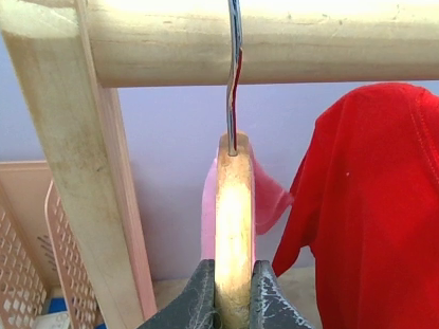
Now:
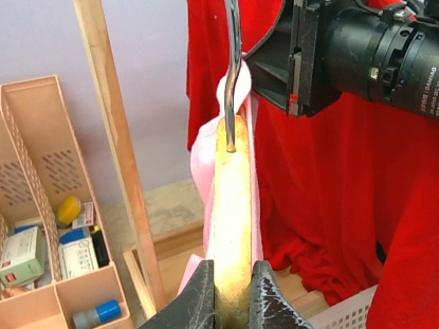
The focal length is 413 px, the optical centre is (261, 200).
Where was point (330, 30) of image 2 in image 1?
out of view
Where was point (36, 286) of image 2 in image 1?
out of view
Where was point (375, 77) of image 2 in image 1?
out of view
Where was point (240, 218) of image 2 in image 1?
moved
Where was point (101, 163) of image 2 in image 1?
[161, 243]
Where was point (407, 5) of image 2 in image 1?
out of view
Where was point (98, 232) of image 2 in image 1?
out of view
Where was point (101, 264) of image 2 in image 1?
out of view
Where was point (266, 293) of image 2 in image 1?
on the gripper
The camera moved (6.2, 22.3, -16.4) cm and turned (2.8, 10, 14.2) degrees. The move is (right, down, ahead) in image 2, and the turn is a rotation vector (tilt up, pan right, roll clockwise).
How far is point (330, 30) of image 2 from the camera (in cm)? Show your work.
In image 1: out of view, so can't triangulate
Estimated depth ≈ 27.4 cm
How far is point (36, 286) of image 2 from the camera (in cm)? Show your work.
In image 1: out of view, so can't triangulate
Estimated depth ≈ 64.3 cm
